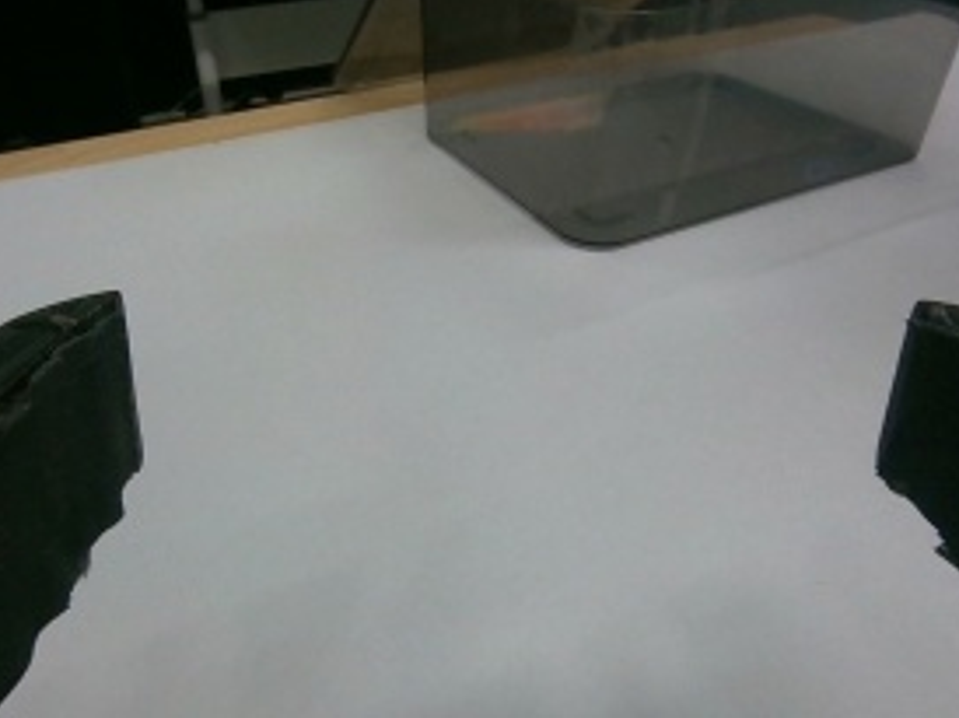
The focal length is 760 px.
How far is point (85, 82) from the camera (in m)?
1.578
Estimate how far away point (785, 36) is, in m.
0.307
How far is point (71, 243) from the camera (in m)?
0.340
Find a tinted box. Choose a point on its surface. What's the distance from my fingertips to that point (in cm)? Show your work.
Where the fingertips would meet: at (502, 349), depth: about 11.4 cm
Tinted box: at (694, 71), depth: about 29.4 cm
Forward = object depth - fingertip depth = 29.4 - 11.4 = 18.0 cm
Right of the fingertips: about 9.0 cm
Down from the fingertips: about -9.6 cm
Distance = sqrt(forward^2 + right^2 + down^2) = sqrt(18.0^2 + 9.0^2 + (-9.6)^2) = 22.3 cm
